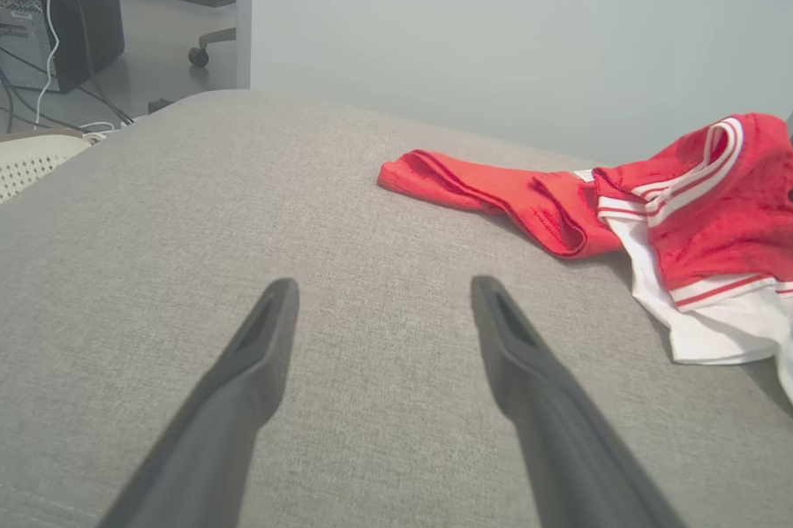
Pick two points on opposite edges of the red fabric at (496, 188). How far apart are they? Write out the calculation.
True size ≈ 16.6 cm
Edges: (409, 153), (612, 234)
Apparent size = √((612 - 409)² + (234 - 153)²) = 219 px
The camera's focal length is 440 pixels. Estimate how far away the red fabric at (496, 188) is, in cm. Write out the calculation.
Depth = focal length · true size / apparent size = 440 · 16.6 / 219 = 33.4 cm
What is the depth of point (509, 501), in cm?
18.7
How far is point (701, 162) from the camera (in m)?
0.289
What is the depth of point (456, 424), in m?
0.205
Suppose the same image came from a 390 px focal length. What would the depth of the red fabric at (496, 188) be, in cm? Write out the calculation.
Depth = focal length · true size / apparent size = 390 · 16.6 / 219 = 29.6 cm
